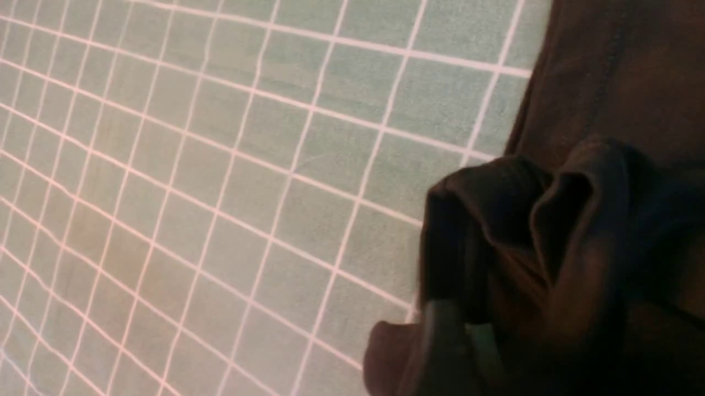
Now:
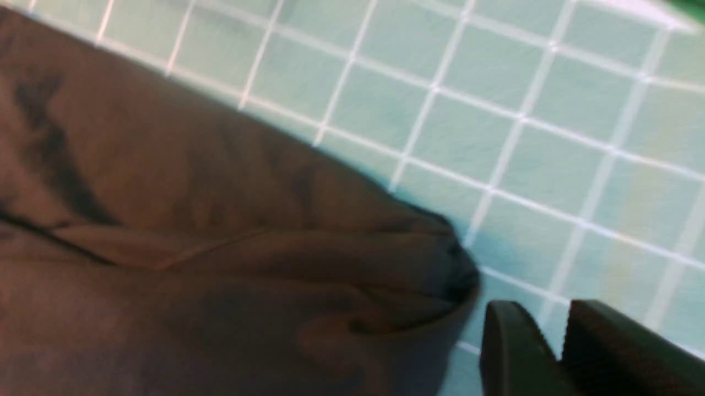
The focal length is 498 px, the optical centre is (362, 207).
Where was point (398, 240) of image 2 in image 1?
out of view
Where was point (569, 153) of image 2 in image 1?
out of view
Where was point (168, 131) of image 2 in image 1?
out of view
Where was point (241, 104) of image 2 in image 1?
out of view
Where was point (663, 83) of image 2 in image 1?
out of view
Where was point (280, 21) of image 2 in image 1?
out of view
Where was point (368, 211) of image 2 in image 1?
out of view
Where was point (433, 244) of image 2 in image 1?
out of view
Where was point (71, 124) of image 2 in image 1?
out of view
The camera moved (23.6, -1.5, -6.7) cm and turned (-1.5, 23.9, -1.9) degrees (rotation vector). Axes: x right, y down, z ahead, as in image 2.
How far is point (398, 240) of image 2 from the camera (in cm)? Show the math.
Same point in image 1: out of view, so can't triangulate
Depth ≈ 25.2 cm
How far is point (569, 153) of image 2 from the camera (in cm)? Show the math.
Same point in image 1: out of view, so can't triangulate
Depth ≈ 25.1 cm
